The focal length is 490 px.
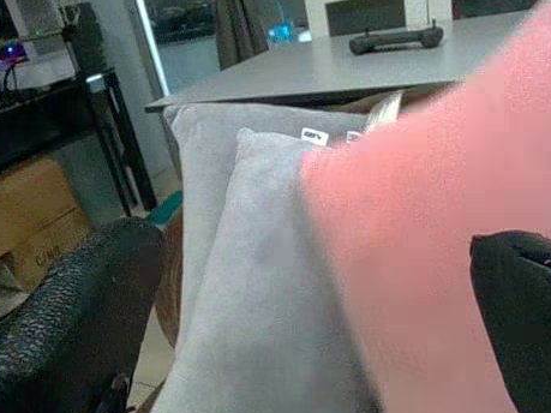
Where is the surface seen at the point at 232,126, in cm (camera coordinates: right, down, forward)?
(-5.3, -9.9, 60.5)

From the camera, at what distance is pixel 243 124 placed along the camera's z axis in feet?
1.980

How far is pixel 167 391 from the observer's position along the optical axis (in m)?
0.499

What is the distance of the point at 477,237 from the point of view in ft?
0.343

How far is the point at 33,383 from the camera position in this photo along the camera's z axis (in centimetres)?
6.2

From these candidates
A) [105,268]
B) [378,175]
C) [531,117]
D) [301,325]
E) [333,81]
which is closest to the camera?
[105,268]

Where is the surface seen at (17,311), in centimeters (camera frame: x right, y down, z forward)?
(-3.7, 1.5, 7.1)

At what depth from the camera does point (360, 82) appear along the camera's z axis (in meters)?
0.884

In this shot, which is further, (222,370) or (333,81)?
(333,81)

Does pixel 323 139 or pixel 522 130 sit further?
pixel 323 139

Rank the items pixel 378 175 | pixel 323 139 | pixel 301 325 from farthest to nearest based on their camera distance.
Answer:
1. pixel 323 139
2. pixel 301 325
3. pixel 378 175

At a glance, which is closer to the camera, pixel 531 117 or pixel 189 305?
pixel 531 117

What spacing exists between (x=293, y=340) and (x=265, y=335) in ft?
0.085

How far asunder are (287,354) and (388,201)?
215mm

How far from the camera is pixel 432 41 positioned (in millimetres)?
1026

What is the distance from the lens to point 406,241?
0.256 m

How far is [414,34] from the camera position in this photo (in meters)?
1.042

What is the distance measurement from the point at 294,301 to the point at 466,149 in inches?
9.60

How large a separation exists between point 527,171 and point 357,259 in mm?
111

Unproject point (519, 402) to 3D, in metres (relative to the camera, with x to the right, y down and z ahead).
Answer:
(0.043, 0.034, 0.085)

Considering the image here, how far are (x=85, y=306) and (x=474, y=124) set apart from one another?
0.205m

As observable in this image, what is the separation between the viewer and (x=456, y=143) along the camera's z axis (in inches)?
9.21

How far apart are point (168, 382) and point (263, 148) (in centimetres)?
26.3
